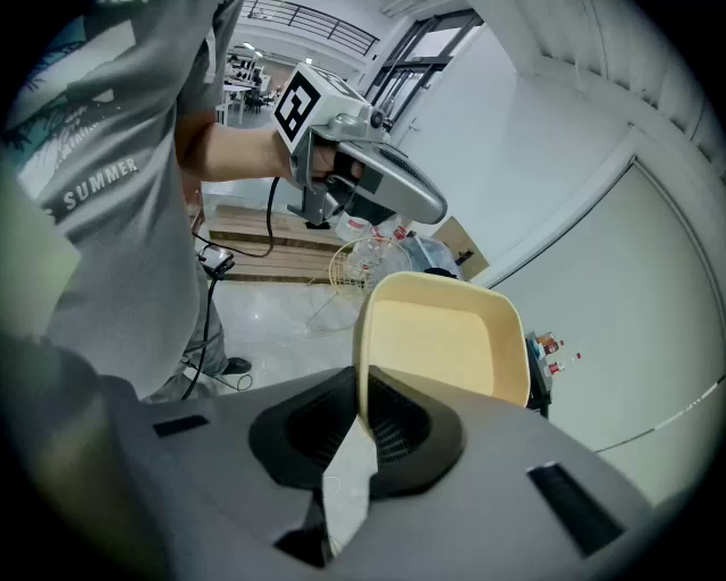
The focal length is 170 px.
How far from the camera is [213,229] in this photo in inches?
40.94

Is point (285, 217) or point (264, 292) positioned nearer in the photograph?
point (264, 292)

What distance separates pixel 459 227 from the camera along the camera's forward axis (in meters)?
1.362

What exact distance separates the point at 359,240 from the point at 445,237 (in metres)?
0.813

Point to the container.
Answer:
[448,339]

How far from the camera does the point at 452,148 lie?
1.325m

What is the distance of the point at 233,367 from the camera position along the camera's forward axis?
0.808 metres

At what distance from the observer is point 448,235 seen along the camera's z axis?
1.459 m

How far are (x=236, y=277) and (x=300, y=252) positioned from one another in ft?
1.855

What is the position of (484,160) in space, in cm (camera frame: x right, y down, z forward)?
(103.3, -109.7, 108.9)

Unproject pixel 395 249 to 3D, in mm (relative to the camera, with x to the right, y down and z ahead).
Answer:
(243, -310, 1321)

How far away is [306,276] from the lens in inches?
54.19

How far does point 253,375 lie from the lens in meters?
0.896

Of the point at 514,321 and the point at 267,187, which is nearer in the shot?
the point at 514,321

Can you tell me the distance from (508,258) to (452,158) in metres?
1.123

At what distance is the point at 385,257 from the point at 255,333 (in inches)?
45.01

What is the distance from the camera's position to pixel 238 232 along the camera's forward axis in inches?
45.11

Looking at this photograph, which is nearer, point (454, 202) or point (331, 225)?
point (454, 202)
